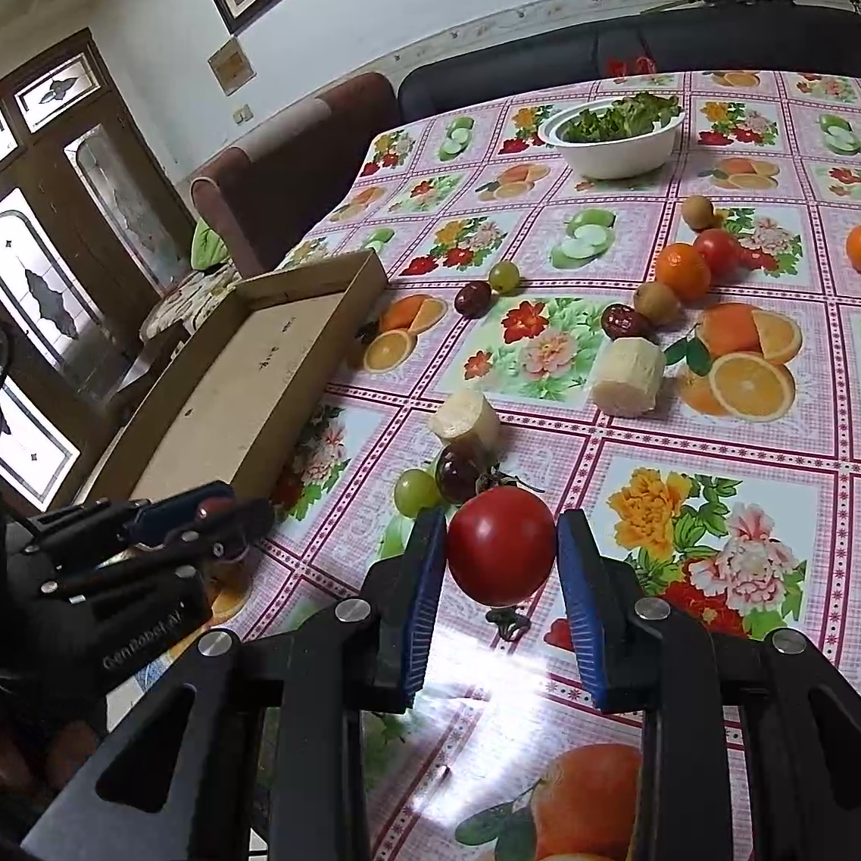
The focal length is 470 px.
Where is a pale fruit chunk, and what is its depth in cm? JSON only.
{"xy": [630, 367], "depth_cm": 21.3}
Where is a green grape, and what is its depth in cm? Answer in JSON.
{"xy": [416, 490], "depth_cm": 22.0}
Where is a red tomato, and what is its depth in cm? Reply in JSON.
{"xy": [504, 535], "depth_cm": 11.6}
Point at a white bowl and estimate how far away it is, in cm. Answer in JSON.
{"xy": [634, 155], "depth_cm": 36.5}
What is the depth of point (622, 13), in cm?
117.0
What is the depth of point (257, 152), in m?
1.218
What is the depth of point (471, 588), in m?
0.119
